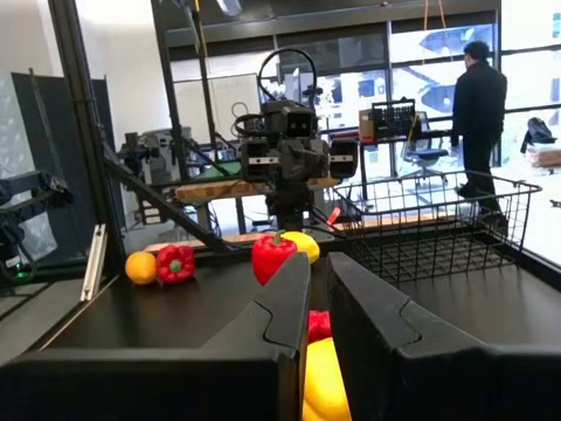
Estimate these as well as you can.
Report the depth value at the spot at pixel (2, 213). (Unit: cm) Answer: 77.2
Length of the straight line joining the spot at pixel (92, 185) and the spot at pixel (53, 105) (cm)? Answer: 291.5
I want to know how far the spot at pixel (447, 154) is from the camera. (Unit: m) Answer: 3.621
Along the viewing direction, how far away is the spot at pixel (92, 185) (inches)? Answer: 29.2
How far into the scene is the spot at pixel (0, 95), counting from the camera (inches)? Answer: 110.4
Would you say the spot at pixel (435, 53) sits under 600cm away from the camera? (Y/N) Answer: Y
